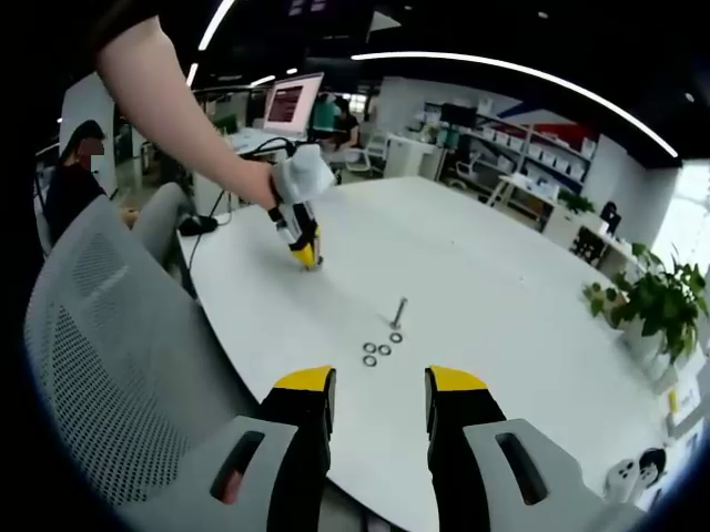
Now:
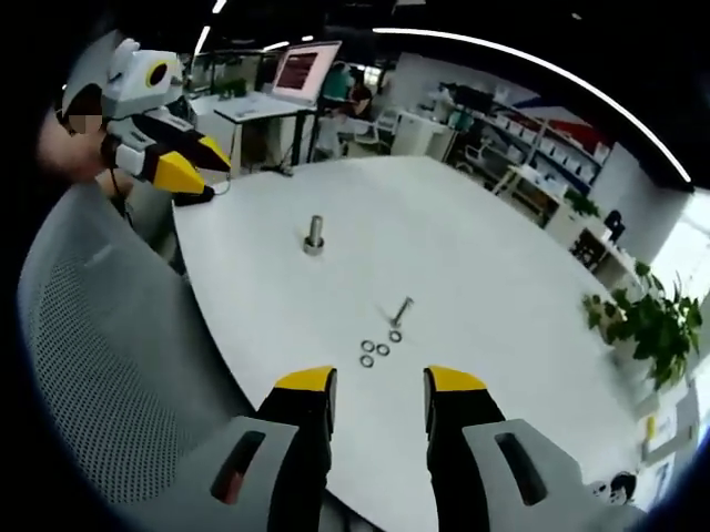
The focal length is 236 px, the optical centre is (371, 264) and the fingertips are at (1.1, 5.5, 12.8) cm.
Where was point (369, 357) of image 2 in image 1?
[371, 357]
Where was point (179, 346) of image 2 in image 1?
[193, 358]
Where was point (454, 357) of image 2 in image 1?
[455, 355]
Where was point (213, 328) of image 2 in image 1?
[224, 343]
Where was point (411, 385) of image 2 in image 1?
[412, 383]
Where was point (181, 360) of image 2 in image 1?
[194, 371]
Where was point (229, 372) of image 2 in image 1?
[239, 380]
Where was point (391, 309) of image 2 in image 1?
[390, 313]
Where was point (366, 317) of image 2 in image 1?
[366, 322]
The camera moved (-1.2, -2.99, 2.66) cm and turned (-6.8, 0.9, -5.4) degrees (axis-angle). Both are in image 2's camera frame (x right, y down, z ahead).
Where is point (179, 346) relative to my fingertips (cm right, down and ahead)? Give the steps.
Match in image 1: (193, 358)
Lens distortion: too large to triangulate
Depth ≈ 20.4 cm
Right of the camera ≈ -23.8 cm
Down from the camera ≈ 10.1 cm
From the fingertips = (right, down, depth) − fingertips = (-23.8, 10.1, 20.4) − (1.1, 5.5, 12.8) = (-24.9, 4.6, 7.6) cm
Would closing now pinch that exact spot? no
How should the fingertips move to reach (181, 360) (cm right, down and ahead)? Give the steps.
Match in image 1: (194, 371)
Lens distortion: too large to triangulate
Depth ≈ 19.5 cm
Right of the camera ≈ -22.9 cm
Down from the camera ≈ 11.6 cm
From the fingertips = (right, down, depth) − fingertips = (-22.9, 11.6, 19.5) − (1.1, 5.5, 12.8) = (-24.0, 6.1, 6.7) cm
Would closing now pinch that exact spot? no
